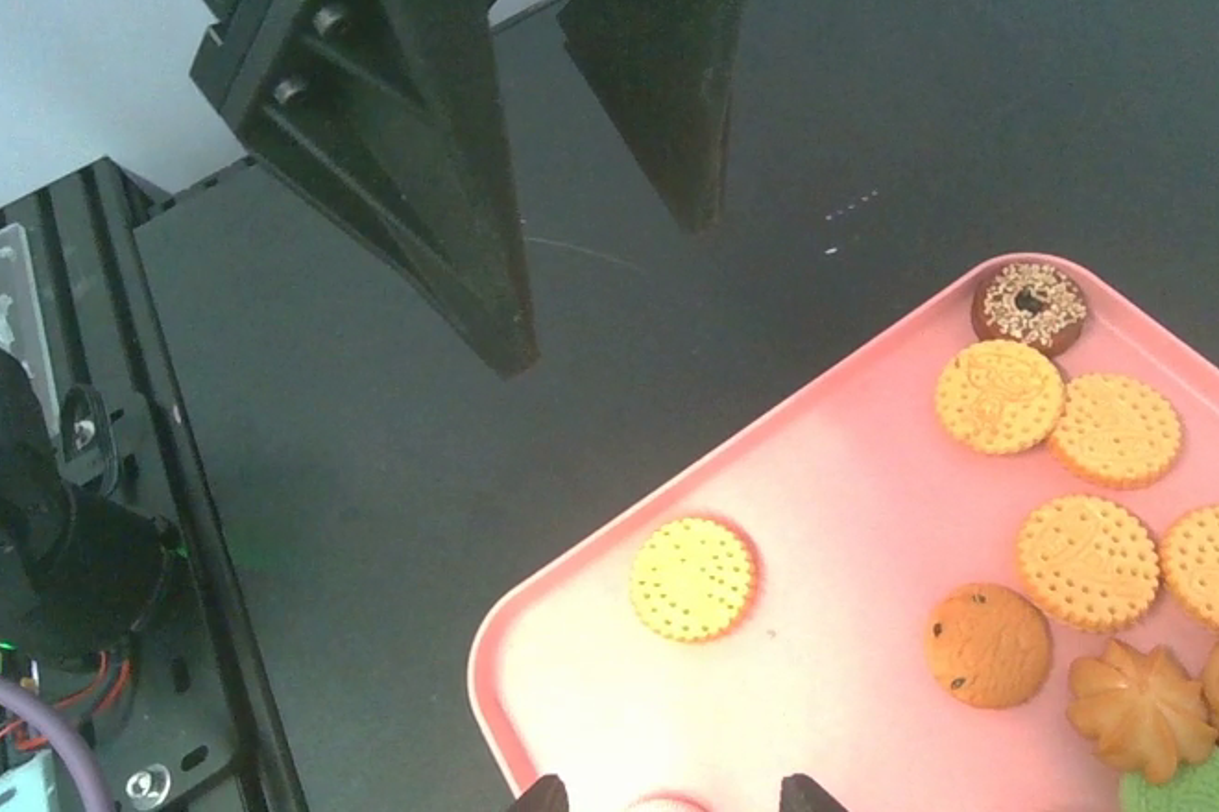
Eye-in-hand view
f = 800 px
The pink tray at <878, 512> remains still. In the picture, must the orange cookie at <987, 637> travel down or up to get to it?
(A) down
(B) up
B

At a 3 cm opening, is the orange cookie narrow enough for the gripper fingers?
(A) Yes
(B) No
B

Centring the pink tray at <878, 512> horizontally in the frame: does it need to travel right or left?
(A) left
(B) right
A

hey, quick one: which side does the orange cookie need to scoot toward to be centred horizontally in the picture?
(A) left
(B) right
A

